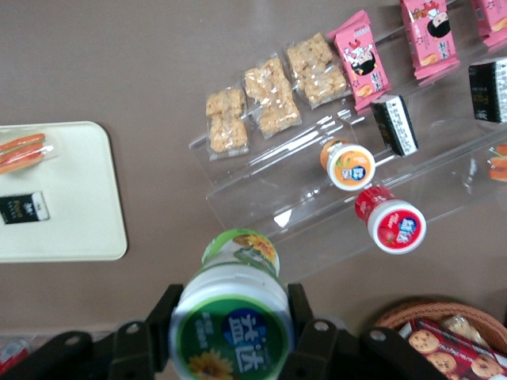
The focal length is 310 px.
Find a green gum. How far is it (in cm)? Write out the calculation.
Location: (231, 317)
Edge pixels: (177, 304), (288, 304)
Apparent span = 288 - 177 = 111 px
Actual span ~ 4.6 cm
Distance = focal length * actual span / apparent span = 310 * 4.6 / 111 = 12.8 cm
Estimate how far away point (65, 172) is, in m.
0.560
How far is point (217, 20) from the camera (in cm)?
48.1
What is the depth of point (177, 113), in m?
0.523
